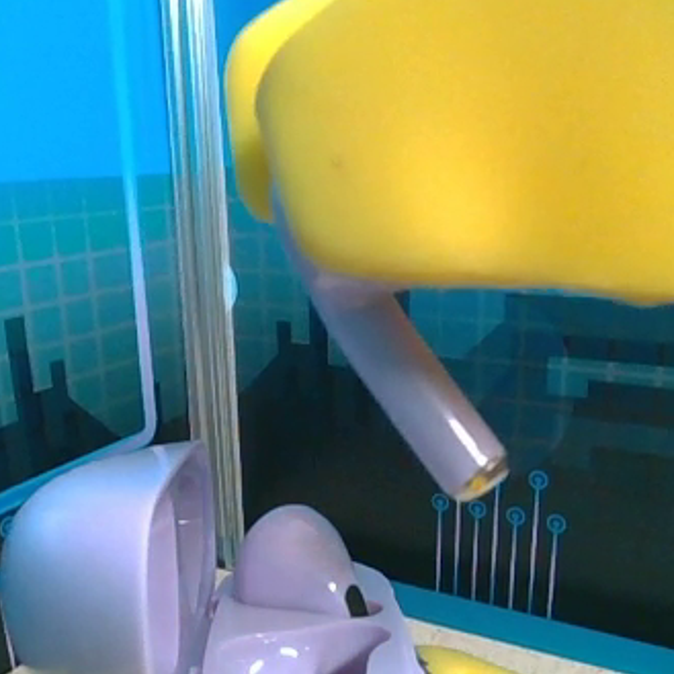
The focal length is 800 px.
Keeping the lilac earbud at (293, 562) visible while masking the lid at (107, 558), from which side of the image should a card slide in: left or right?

left

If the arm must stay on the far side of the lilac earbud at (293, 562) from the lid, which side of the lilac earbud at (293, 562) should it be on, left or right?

right

